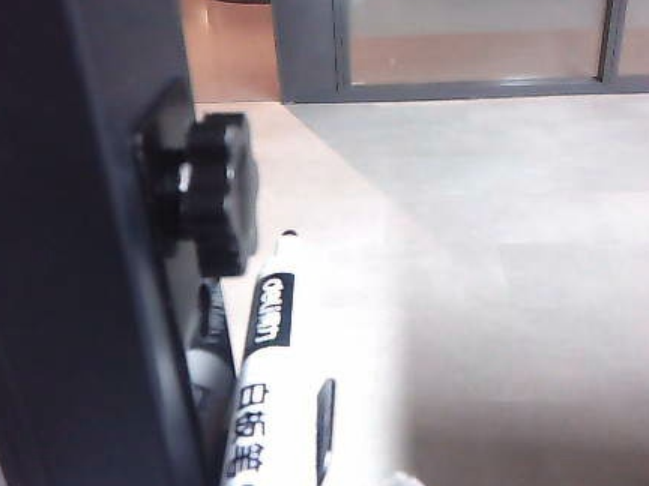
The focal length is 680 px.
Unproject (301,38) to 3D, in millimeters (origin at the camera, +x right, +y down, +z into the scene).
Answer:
(-86, -758, 2535)

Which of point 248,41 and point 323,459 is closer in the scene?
point 323,459

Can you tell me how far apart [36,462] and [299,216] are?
184.8 centimetres

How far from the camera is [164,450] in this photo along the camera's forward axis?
0.319 feet

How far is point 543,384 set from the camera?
4.344 feet

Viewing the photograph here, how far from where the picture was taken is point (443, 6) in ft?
8.103

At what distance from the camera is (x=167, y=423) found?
0.313 ft

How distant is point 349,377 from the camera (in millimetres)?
1362

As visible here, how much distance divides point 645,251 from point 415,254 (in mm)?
578

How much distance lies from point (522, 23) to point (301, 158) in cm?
97.2

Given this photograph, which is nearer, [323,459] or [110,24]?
[110,24]

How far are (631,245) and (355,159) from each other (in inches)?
35.49

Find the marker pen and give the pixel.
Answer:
(260, 399)

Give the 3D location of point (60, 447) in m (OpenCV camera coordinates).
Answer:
(-0.038, 0.029, 0.098)

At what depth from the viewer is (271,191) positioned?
2.090 m

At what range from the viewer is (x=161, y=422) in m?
0.095

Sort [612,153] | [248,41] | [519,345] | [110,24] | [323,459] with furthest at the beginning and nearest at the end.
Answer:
[248,41] → [612,153] → [519,345] → [323,459] → [110,24]

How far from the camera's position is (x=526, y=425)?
123.6 cm

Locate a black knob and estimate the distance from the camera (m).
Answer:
(206, 191), 0.086 m
